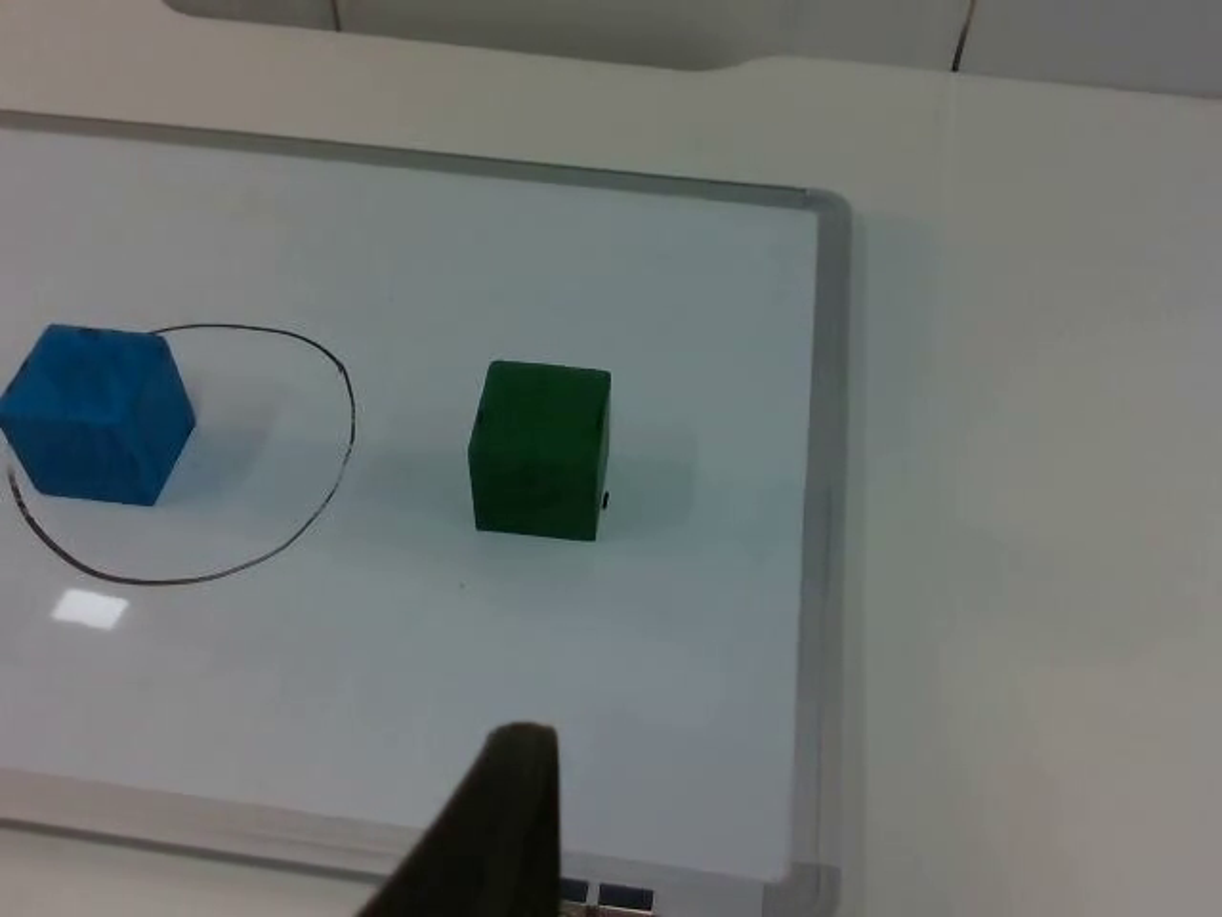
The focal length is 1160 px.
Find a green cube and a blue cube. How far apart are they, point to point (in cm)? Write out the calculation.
Green cube: at (537, 453), depth ≈ 43.0 cm
Blue cube: at (96, 409), depth ≈ 44.0 cm
Offset across the image ≈ 16.7 cm
Depth offset = 44.0 − 43.0 = 1.0 cm
Total distance = √(offset across the image² + depth offset²) = √(16.7² + 1.0²) = 16.7 cm
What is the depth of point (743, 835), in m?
0.388
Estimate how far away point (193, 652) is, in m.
0.433
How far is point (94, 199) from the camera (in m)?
0.610
